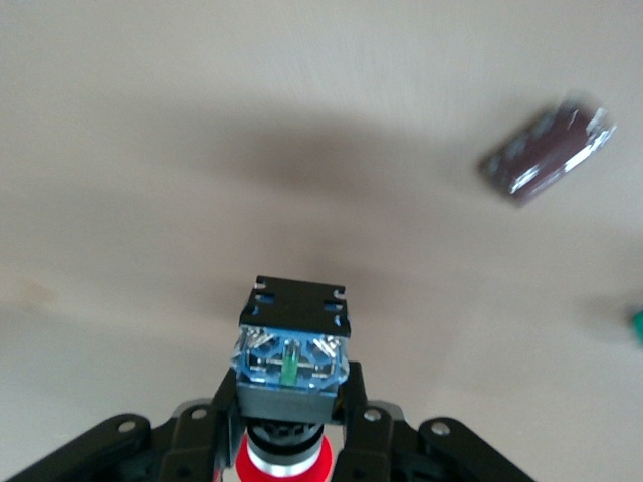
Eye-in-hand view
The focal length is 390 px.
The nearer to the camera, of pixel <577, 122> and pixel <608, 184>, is pixel <577, 122>.
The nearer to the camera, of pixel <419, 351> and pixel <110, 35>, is pixel <110, 35>.
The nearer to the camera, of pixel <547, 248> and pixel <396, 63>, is pixel <396, 63>.
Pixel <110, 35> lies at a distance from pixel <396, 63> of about 15 centimetres.
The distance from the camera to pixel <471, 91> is 21 centimetres.
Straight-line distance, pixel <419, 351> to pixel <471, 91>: 17 centimetres.
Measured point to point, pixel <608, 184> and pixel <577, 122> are 5 centimetres apart.
